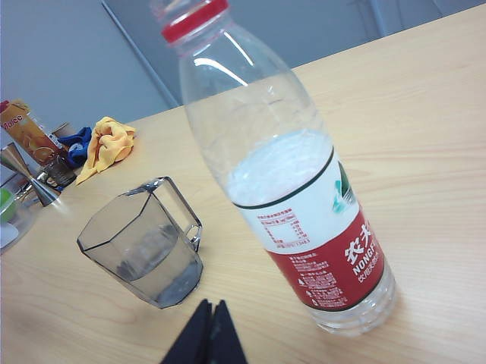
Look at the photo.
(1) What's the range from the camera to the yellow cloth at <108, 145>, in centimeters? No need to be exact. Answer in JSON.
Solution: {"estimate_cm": 83}
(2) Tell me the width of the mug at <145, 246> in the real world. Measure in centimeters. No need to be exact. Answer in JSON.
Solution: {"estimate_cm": 12}
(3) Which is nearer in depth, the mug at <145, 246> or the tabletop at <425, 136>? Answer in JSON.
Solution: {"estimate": "mug"}
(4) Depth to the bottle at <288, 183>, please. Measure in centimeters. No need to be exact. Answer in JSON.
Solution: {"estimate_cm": 16}
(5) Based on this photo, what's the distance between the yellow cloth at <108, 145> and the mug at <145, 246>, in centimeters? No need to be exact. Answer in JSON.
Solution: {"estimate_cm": 61}
